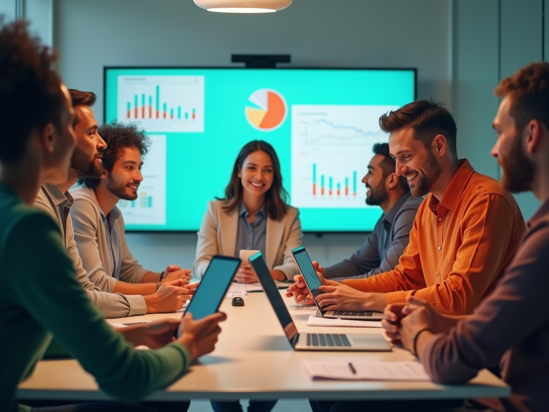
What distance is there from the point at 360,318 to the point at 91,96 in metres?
1.57

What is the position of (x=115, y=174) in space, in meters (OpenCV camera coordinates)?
(-0.89, -0.18, 3.39)

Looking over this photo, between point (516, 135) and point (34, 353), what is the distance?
122 centimetres

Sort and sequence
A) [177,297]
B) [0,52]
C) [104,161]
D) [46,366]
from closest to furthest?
[0,52] → [46,366] → [177,297] → [104,161]

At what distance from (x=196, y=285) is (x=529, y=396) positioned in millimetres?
1499

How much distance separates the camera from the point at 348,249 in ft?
16.3

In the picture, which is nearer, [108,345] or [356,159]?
[108,345]

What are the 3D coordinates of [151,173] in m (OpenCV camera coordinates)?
(-0.98, -0.26, 4.88)

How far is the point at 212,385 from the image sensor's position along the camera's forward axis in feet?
4.53

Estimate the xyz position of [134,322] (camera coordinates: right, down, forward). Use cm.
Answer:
(-49, 41, 212)

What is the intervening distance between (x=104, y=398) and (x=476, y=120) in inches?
166

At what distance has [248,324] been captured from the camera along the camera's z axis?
2.12 metres

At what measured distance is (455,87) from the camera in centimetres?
494

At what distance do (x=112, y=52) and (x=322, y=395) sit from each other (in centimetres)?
417

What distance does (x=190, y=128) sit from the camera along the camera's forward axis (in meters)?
4.88

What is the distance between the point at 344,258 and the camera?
195 inches

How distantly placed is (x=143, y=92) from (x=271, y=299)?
3461mm

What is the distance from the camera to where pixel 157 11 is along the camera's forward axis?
489cm

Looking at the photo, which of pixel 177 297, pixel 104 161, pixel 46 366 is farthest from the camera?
pixel 104 161

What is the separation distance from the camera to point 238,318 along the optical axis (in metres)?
2.24

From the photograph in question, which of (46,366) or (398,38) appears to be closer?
(46,366)

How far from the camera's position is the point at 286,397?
4.44 feet

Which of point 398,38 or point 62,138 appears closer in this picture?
point 62,138
